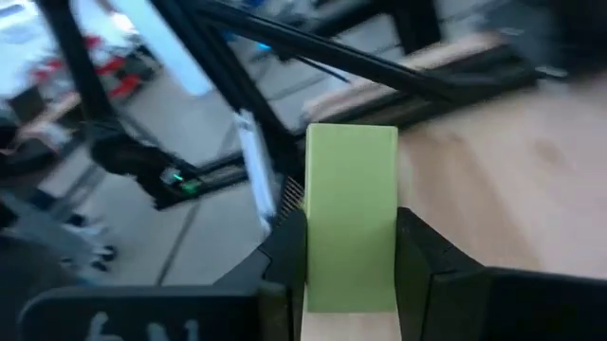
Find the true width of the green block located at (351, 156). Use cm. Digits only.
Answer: 2.7
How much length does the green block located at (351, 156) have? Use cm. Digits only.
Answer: 5.7
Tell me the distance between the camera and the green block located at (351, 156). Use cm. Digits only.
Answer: 9.6
